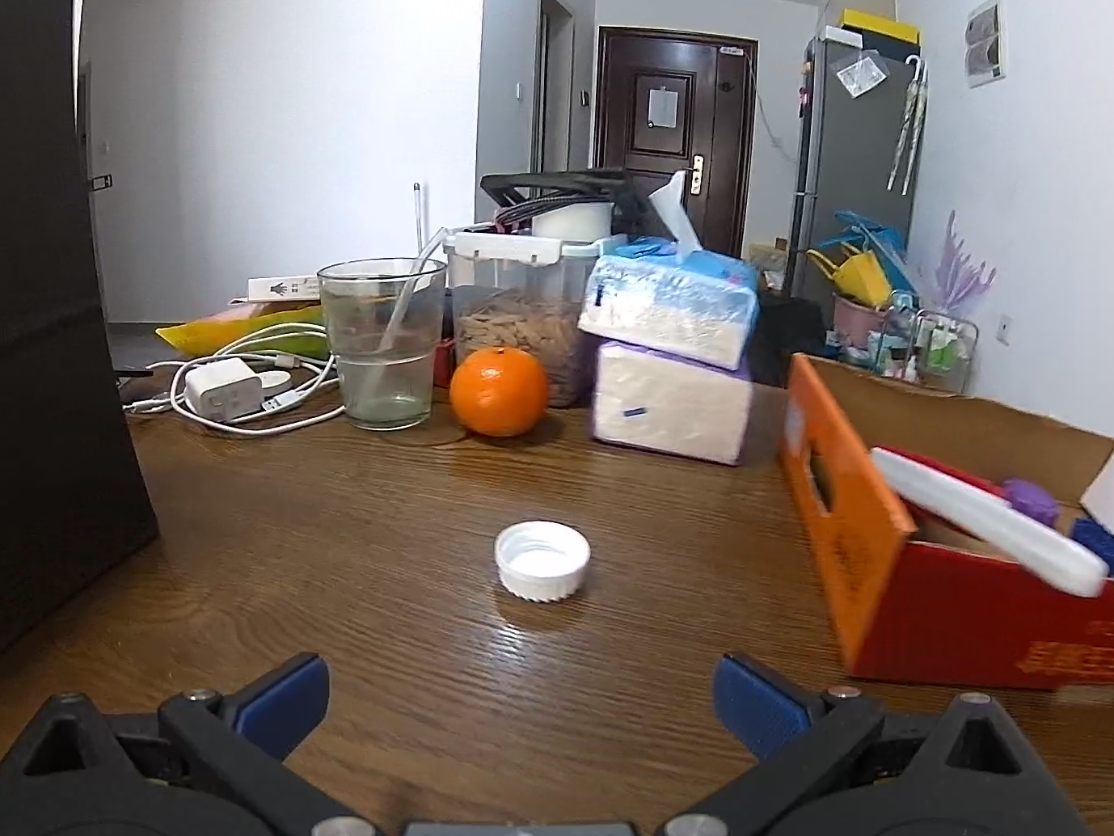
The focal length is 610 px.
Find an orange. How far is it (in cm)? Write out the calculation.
Position in the image: (500, 390)
Edge pixels: (449, 392), (548, 392)
Size in pixels = 548 - 449 = 99 px
Physical size ≈ 6.2 cm
Distance from the camera = focal length · physical size / size in pixels = 610 · 6.2 / 99 = 38.2 cm
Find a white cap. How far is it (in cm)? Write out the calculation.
Position in the image: (542, 561)
Edge pixels: (494, 561), (590, 561)
Size in pixels = 590 - 494 = 96 px
Physical size ≈ 4.1 cm
Distance from the camera = focal length · physical size / size in pixels = 610 · 4.1 / 96 = 26.1 cm
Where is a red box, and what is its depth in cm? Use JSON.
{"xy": [1010, 624], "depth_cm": 18.1}
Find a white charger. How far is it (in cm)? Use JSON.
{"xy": [223, 388], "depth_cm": 38.5}
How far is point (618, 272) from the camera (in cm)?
33.6
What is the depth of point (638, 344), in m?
0.353
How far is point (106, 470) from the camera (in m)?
0.243
